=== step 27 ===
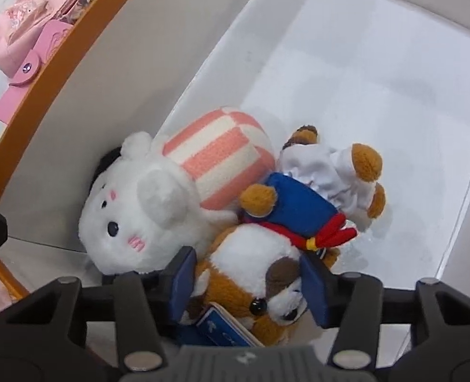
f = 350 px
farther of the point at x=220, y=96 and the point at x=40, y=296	the point at x=220, y=96
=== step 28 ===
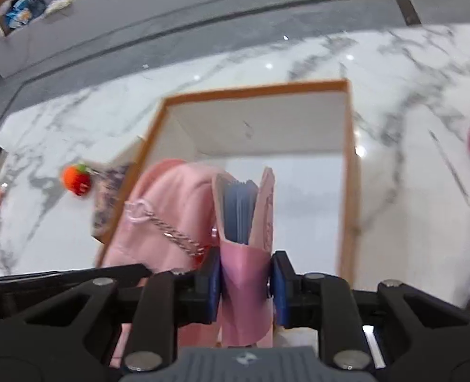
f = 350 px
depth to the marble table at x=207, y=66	59.8 cm
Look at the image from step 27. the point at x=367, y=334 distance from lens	6.6 cm
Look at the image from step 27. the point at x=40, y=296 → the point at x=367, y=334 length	7.7 cm
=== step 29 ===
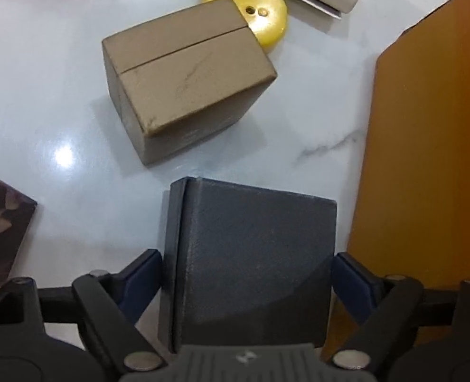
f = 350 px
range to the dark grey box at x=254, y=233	12.5 cm
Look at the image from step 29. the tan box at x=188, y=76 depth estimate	12.7 cm
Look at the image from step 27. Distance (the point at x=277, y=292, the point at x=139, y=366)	9.3 cm
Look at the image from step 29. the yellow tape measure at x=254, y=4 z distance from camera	18.8 cm
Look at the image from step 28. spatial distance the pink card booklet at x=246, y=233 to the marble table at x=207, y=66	52.7 cm
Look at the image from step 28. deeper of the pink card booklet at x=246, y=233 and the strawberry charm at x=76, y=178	the strawberry charm
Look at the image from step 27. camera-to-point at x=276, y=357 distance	5.8 cm
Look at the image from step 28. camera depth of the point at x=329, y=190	38.0 cm
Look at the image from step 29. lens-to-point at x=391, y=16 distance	23.3 cm
